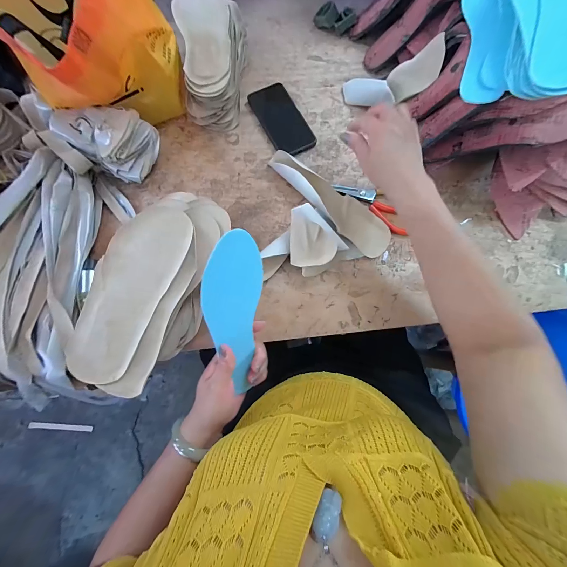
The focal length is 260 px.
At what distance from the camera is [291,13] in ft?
1.918

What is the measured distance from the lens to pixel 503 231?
17.48 inches

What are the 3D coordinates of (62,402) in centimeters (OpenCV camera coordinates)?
(-84.6, 45.5, 99.0)

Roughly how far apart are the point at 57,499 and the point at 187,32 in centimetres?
156.6

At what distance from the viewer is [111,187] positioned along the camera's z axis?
18.62 inches

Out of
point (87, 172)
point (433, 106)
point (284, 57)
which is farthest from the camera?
point (284, 57)

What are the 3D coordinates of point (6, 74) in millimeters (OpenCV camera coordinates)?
(-542, -409, 506)

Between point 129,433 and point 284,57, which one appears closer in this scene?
point 284,57

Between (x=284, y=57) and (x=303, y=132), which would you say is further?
(x=284, y=57)

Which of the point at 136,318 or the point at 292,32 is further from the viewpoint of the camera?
the point at 292,32

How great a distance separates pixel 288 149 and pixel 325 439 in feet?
1.560

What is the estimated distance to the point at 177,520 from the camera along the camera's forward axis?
0.714 ft

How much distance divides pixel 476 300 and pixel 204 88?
520 mm

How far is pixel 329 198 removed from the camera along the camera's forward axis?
458 millimetres

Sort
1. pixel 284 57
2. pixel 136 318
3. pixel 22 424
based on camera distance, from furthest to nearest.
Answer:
1. pixel 22 424
2. pixel 284 57
3. pixel 136 318

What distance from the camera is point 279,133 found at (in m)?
0.505

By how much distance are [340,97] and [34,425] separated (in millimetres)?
1542

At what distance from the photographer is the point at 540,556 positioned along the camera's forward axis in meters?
0.147

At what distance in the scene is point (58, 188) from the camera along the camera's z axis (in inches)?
16.99

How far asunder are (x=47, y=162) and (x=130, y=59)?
21.7 centimetres

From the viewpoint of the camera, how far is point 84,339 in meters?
0.321

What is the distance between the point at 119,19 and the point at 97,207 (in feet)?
0.884

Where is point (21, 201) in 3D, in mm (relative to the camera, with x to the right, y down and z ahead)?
(-419, -131, 414)
